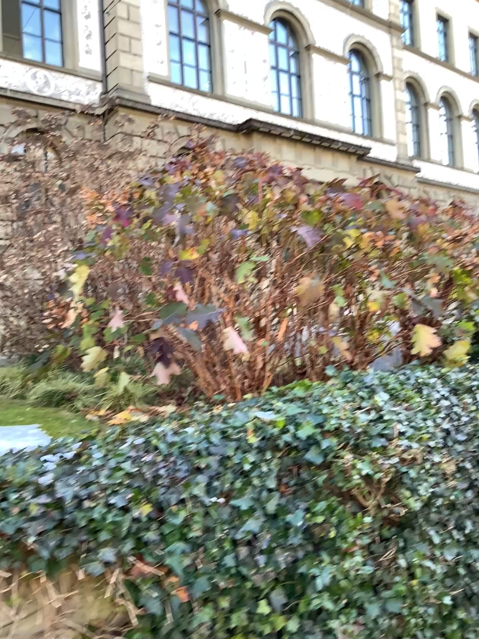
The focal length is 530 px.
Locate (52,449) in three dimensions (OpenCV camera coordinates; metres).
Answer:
(-0.69, 0.50, 1.95)

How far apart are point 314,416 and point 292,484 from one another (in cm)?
32

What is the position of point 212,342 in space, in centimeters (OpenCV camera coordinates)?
(-16, 18, 325)

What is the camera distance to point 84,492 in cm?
170

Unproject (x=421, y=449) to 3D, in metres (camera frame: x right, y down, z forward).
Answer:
(0.84, 0.63, 2.44)

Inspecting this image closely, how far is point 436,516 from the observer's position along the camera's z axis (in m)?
2.40

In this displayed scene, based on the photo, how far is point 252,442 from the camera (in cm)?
213

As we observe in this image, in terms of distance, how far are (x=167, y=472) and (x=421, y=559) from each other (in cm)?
115

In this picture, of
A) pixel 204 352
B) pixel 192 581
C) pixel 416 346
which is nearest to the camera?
pixel 192 581

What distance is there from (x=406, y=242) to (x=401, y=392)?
4.48 feet

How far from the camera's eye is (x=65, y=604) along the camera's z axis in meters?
1.69

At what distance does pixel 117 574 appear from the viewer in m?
1.71

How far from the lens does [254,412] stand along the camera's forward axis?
7.70ft

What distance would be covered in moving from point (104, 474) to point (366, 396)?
128cm

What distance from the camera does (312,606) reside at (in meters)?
1.93

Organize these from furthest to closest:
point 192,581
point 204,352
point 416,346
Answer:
point 416,346 → point 204,352 → point 192,581

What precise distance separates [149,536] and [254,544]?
38 centimetres

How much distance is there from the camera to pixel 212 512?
6.12 ft

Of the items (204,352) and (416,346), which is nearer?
(204,352)

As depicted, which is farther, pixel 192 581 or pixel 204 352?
pixel 204 352

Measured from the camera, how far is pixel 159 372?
2.81m

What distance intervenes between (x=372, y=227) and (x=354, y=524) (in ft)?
7.40
